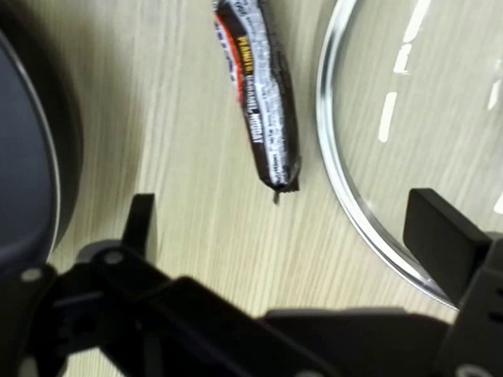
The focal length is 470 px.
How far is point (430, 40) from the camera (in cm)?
24.9
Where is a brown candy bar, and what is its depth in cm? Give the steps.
Position in the image: (260, 76)
Opposite edges: (232, 82), (286, 66)
Apparent size = √((286 - 232)² + (82 - 66)²) = 56 px
Physical size ≈ 3.2 cm
Distance = focal length · physical size / apparent size = 470 · 3.2 / 56 = 26.9 cm
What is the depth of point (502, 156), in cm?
26.0
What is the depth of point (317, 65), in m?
0.268
